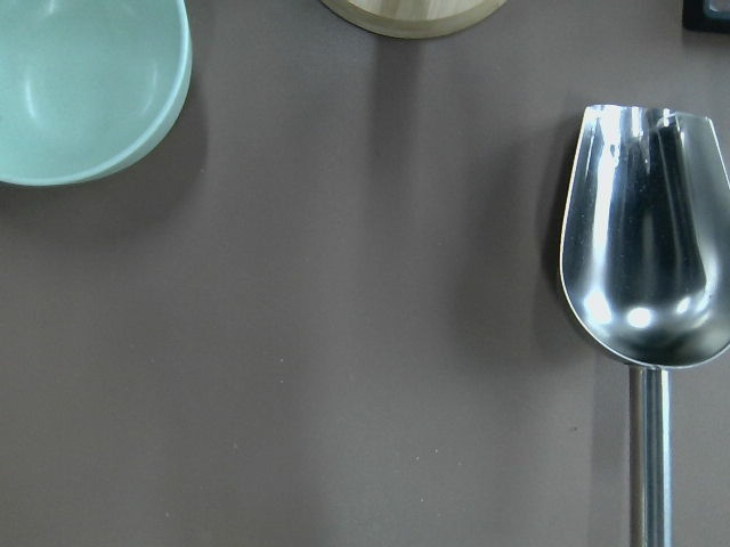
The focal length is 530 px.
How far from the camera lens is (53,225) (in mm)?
294

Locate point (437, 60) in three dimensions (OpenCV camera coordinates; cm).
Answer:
(4.1, -12.1, 30.1)

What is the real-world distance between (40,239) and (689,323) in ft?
1.157

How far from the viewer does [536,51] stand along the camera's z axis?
0.303m

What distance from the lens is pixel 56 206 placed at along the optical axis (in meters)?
0.295

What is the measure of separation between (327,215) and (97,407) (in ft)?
0.549

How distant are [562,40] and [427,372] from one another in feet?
0.676

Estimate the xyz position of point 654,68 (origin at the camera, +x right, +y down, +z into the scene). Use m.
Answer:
(0.166, -0.118, 0.304)

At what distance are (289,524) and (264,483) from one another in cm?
2.7

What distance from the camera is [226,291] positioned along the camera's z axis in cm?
29.7

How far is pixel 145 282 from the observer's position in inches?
11.63

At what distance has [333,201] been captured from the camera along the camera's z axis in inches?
11.76

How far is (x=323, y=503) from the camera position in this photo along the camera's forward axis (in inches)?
11.70

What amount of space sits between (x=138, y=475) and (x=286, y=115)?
219 millimetres

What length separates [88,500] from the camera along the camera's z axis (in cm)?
29.3

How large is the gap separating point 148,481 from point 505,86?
0.301 meters

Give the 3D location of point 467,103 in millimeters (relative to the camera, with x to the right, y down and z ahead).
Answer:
(57, -97, 301)

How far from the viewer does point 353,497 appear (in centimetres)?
29.8
